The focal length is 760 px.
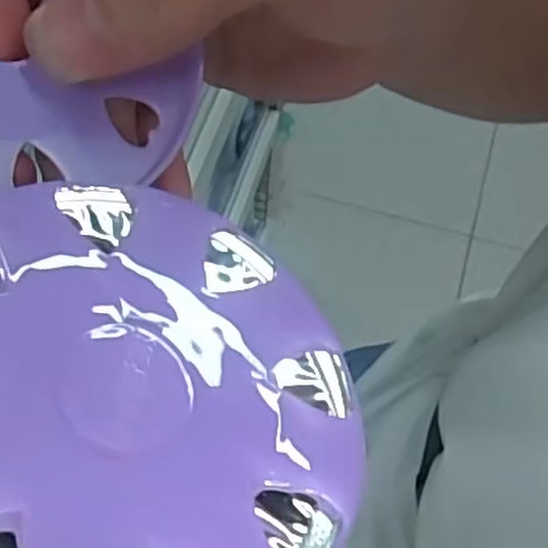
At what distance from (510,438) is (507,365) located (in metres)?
0.030

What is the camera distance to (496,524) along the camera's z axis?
11.77 inches

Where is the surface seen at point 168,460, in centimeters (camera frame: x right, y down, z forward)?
(-1.4, 2.5, 9.9)

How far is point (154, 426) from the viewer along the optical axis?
0.100 meters

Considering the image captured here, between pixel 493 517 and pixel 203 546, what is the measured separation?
9.23 inches

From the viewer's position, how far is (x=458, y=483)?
332 millimetres

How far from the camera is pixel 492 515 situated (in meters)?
0.303

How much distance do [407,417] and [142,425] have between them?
1.193 feet

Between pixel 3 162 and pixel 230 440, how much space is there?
0.197ft

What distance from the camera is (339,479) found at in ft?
0.355

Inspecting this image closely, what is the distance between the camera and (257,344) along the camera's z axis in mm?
114

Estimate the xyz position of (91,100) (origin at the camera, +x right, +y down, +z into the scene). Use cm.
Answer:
(-3.3, -3.1, 13.6)

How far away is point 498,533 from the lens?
0.296 metres

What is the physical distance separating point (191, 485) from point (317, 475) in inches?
0.74

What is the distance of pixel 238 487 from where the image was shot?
10.2cm

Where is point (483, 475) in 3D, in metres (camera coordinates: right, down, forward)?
(0.085, 0.083, 0.315)

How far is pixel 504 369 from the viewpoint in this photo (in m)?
0.317
